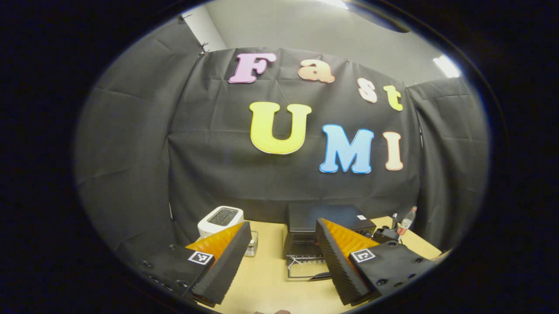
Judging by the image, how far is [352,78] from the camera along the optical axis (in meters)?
0.729

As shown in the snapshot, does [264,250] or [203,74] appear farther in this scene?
[203,74]

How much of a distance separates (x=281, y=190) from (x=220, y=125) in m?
0.546

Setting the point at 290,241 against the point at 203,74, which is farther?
the point at 203,74

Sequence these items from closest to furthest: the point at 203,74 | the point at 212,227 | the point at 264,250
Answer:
1. the point at 212,227
2. the point at 264,250
3. the point at 203,74

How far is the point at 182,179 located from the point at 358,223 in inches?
38.09

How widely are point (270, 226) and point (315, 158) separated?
51.4 cm

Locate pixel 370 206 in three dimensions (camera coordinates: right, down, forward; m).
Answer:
(0.642, 0.365, 0.787)

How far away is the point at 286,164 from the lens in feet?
2.525

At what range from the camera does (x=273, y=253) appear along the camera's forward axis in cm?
47.7

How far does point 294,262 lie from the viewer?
410mm

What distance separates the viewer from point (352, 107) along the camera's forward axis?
2.481 feet

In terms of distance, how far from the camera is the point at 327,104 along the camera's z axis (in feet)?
2.489

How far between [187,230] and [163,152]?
646mm

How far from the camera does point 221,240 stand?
9.5 cm

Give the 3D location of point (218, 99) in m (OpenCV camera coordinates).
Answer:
(-0.380, -0.424, 0.720)

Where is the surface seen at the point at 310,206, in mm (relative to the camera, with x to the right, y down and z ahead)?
(141, 247, 613)

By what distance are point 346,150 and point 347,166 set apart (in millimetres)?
116

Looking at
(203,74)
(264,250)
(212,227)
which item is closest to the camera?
(212,227)

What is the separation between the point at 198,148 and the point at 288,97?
2.058ft

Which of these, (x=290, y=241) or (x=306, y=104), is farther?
(x=306, y=104)

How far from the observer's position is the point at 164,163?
0.642 meters

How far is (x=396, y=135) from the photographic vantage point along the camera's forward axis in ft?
2.522
